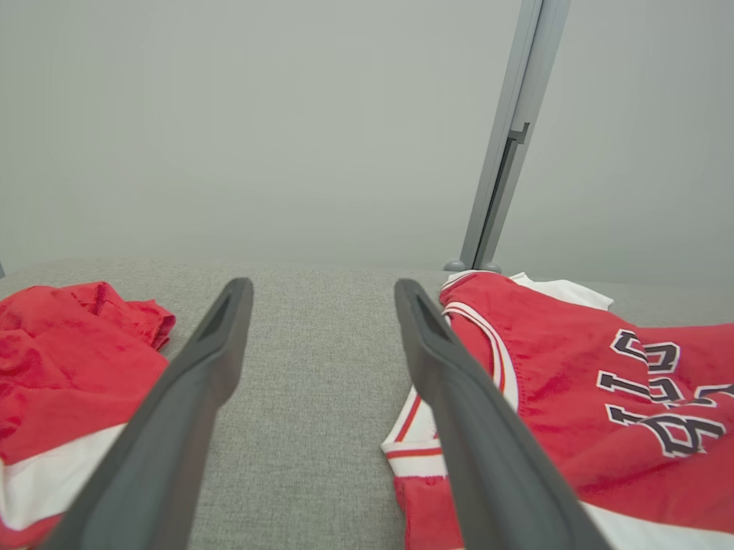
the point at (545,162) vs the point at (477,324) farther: the point at (545,162)
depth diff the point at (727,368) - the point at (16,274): -92 mm
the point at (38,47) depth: 518 mm
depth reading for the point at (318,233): 701 mm
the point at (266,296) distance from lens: 345 mm
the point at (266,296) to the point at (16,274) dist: 298 mm
